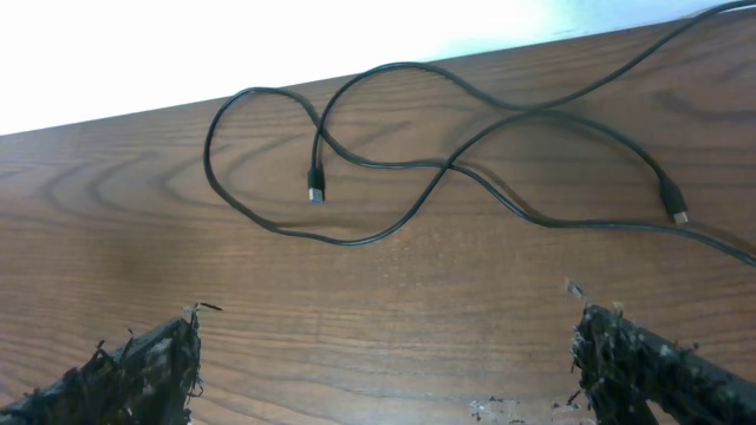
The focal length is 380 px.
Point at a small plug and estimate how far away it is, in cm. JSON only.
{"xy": [315, 177], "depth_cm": 37.0}
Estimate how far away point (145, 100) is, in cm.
46.9
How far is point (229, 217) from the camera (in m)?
0.398
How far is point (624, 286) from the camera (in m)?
0.273
